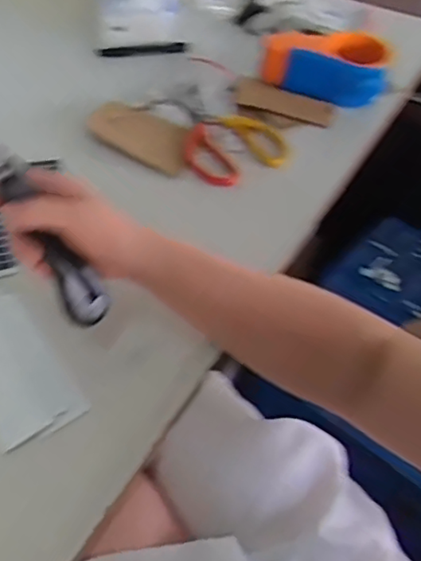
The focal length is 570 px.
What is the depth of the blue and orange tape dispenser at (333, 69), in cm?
74.1
